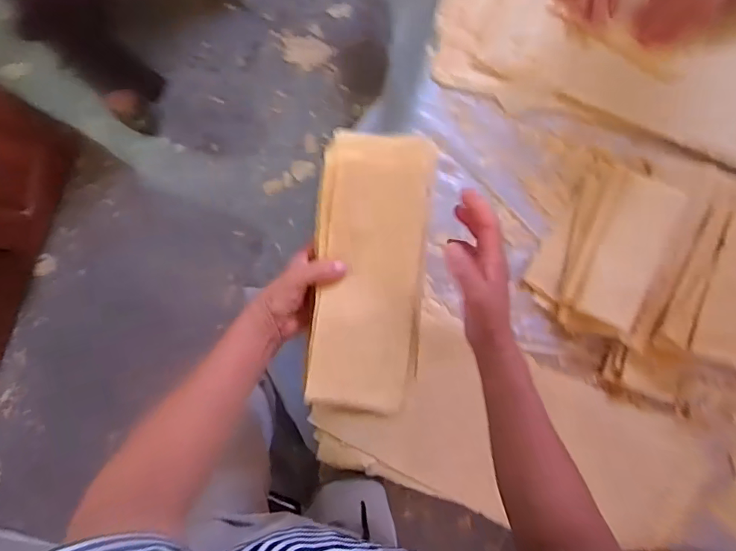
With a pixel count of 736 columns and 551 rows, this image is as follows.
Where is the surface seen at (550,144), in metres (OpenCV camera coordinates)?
(0.318, -0.228, 0.846)

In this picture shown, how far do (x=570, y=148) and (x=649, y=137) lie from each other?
0.446 ft

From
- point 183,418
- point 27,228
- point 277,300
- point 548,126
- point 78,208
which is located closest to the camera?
point 183,418

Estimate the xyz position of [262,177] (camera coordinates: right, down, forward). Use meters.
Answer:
(-0.276, -0.255, 1.266)

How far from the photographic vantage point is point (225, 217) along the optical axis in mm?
1305

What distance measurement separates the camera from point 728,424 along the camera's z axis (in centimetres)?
87.0

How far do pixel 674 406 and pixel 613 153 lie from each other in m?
0.461

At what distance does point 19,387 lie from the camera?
124.6cm

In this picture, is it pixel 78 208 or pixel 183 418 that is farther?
pixel 78 208

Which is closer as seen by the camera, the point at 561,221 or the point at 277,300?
the point at 277,300

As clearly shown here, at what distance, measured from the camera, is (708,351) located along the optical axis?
2.717 ft

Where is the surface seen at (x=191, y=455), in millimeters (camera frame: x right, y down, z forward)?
(-155, 158, 427)

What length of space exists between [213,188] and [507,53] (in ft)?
2.614

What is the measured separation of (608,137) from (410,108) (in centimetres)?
34.2

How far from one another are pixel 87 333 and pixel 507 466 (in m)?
1.193

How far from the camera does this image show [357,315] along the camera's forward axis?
1.667 feet

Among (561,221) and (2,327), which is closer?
(561,221)

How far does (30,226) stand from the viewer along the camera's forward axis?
1110mm

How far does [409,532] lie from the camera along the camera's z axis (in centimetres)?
127.0

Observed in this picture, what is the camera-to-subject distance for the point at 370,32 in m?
1.299

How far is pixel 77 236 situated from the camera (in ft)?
4.093

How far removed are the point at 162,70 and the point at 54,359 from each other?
2.615ft

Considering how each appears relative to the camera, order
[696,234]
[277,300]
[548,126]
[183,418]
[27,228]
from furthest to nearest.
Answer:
[27,228] → [548,126] → [696,234] → [277,300] → [183,418]
